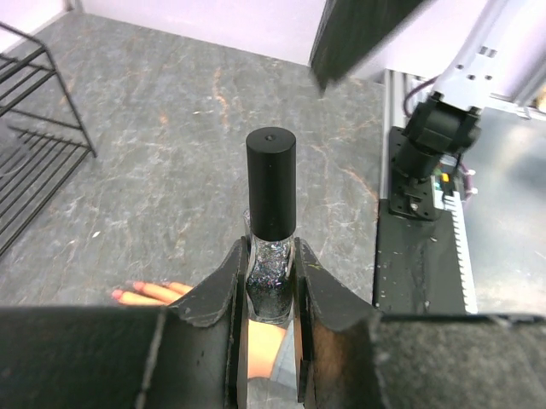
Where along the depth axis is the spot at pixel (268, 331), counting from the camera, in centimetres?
33.8

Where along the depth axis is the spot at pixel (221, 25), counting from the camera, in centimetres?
73.1

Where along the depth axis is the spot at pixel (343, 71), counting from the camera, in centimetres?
11.2

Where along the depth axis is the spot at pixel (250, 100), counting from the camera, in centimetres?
61.2

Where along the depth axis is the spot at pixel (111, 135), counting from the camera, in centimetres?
51.7

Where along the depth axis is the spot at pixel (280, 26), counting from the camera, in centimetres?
70.7

